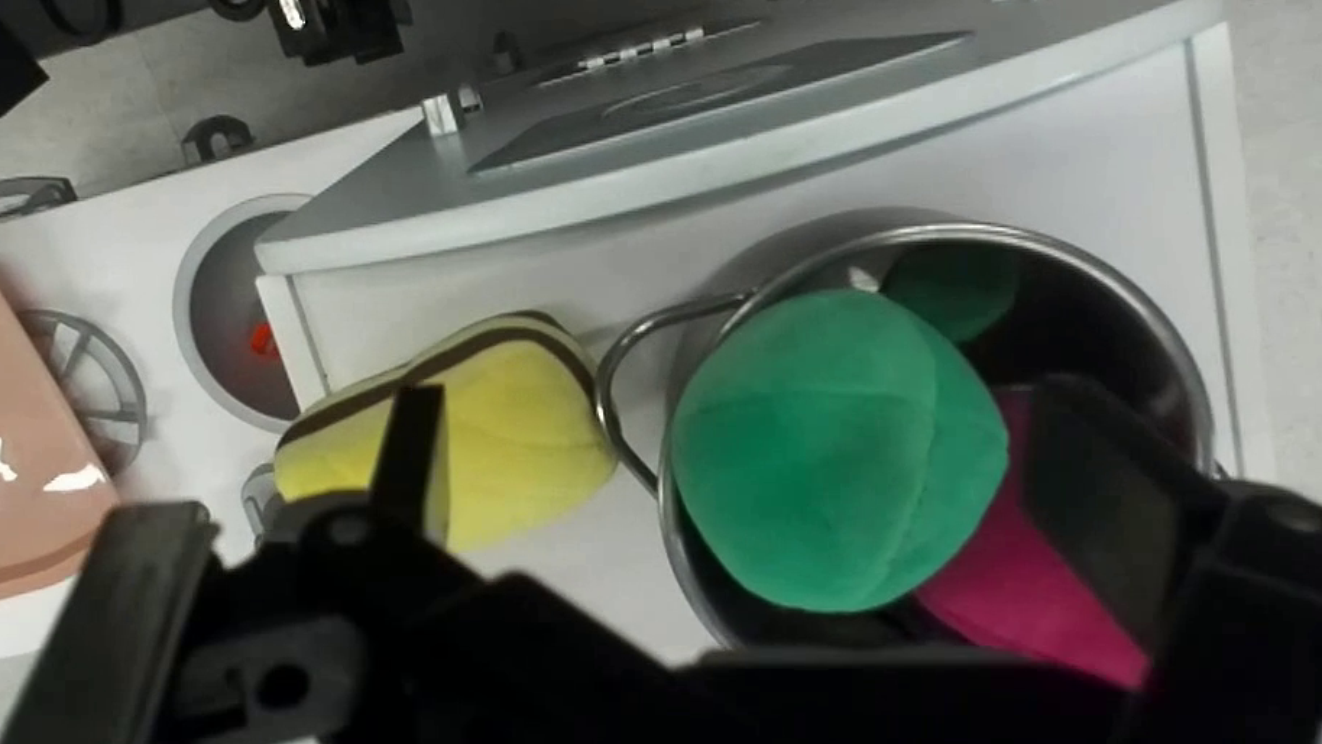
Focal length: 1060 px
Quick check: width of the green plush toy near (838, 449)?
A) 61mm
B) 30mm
A) 61mm
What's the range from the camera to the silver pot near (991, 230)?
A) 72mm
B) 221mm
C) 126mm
B) 221mm
